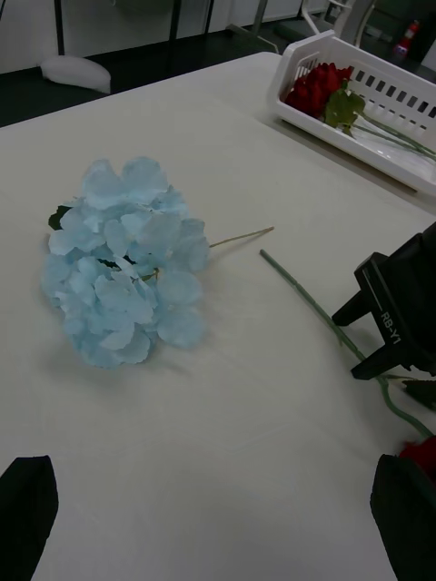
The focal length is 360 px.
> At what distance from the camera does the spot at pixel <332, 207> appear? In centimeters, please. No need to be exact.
54 centimeters
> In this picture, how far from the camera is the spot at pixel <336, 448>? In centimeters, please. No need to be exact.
30 centimeters
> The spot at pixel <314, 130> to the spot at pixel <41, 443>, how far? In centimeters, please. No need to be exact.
64 centimeters
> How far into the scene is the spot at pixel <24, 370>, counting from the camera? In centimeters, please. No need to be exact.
28 centimeters
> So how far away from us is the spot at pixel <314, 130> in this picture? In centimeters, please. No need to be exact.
64 centimeters
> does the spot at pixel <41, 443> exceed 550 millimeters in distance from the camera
no
